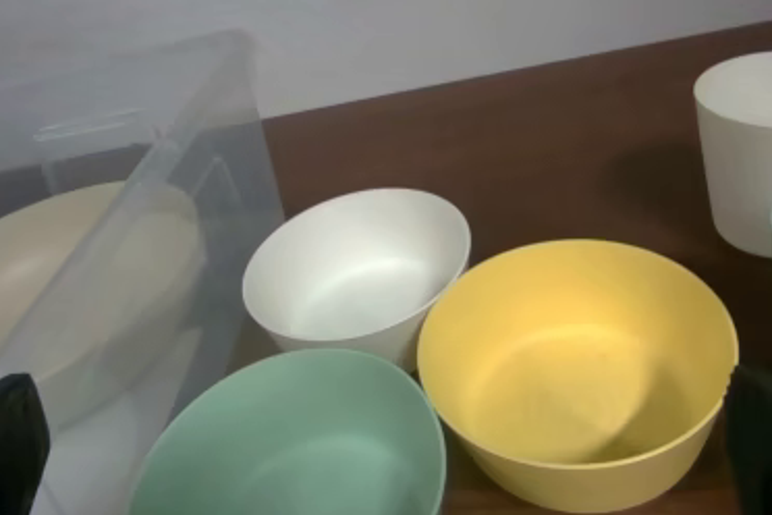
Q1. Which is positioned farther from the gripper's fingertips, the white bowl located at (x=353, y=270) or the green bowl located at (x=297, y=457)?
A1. the white bowl

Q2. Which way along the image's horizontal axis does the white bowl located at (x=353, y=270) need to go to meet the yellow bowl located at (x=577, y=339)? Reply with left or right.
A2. right

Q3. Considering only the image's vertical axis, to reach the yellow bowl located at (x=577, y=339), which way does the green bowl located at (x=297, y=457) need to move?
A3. up

